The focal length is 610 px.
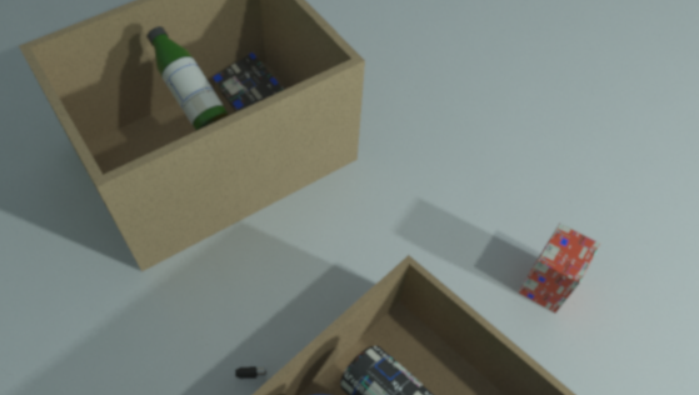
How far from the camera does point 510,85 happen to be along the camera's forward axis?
116.0 cm

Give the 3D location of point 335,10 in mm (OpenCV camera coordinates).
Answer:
(-30, -380, 1268)

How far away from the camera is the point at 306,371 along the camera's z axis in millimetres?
762

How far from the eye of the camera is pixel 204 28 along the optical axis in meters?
1.03

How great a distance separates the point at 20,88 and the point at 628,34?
1172 mm

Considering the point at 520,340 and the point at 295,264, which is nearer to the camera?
the point at 520,340

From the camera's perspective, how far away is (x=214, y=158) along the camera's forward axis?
2.692 ft

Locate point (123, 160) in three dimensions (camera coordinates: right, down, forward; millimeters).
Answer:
(-388, -63, 1024)

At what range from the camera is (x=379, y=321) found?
873 mm

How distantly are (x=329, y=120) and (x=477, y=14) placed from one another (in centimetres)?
52.1

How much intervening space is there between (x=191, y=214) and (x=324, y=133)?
23.4 centimetres

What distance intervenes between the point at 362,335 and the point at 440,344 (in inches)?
4.40

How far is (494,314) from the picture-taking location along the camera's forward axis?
0.89 m

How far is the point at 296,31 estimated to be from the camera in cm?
98.6

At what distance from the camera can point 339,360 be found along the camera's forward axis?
2.744 ft
